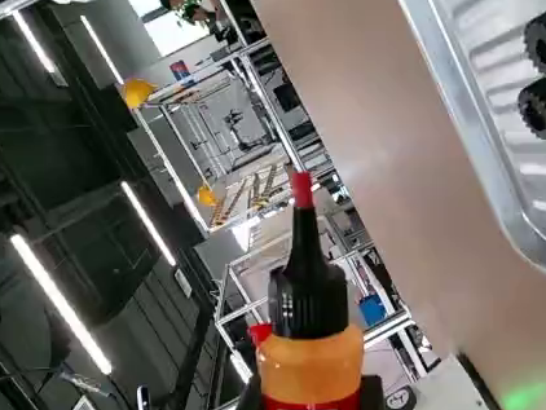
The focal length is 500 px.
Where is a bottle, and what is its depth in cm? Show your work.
Position in the image: (311, 349)
Edges: (258, 350), (362, 350)
Size in the image = 362 − 258 = 104 px
Real size ≈ 2.7 cm
Distance = focal length × real size ÷ size in the image = 500 × 2.7 ÷ 104 = 13.0 cm
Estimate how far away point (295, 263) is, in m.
0.128
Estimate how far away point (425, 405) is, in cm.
73.8
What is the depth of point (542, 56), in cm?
16.5
